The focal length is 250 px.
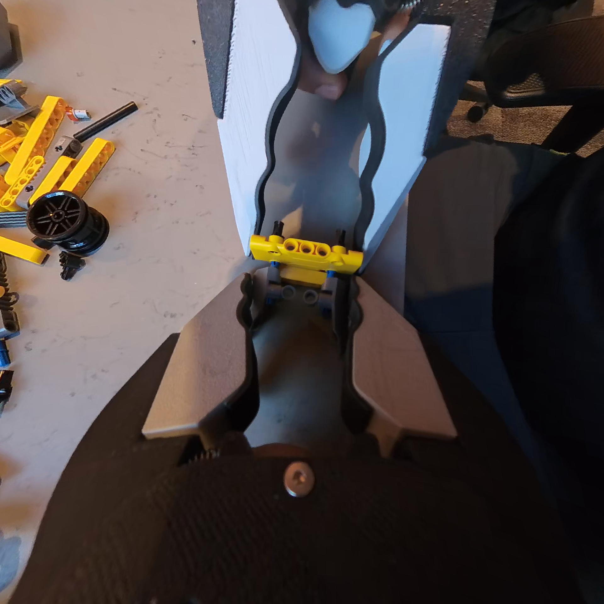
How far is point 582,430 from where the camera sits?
185mm

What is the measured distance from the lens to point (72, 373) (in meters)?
0.140

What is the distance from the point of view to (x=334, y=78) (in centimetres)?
13.7

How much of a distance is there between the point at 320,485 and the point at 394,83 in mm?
134

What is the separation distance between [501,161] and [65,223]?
396 mm

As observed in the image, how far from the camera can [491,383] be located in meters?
0.228

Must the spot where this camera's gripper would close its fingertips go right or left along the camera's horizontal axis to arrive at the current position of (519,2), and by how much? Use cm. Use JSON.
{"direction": "right", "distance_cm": 40.5}

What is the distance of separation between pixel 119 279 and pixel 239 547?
0.159 metres

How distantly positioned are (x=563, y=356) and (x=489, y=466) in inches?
7.80

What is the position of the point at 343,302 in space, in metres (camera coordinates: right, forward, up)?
(0.022, 0.134, 0.000)

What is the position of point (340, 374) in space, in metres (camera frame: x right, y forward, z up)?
(0.022, 0.142, -0.041)

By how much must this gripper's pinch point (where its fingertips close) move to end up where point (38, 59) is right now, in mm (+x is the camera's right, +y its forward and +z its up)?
(-199, 40, 169)

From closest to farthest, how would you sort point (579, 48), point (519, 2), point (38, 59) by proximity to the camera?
point (38, 59) → point (579, 48) → point (519, 2)

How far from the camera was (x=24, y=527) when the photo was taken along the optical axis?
0.123 meters

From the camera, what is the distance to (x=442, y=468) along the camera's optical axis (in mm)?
55

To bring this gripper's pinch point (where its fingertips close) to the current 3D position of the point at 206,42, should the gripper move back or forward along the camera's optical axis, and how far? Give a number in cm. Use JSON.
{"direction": "back", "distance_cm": 5.8}

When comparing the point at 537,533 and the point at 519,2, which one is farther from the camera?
the point at 519,2

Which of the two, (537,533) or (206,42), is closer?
(537,533)

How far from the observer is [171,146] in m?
0.176

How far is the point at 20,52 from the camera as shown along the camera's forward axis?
19.3cm

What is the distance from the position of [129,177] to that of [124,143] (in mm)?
28

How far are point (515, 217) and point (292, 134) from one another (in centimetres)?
23.3

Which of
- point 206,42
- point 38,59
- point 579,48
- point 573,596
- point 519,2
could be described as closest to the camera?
point 573,596

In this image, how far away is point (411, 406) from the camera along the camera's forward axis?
2.65 inches

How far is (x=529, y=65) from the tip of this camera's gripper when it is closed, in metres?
0.328

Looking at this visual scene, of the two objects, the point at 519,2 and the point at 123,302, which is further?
the point at 519,2

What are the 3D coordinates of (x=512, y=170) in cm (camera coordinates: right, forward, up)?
(23.1, 27.8, 14.4)
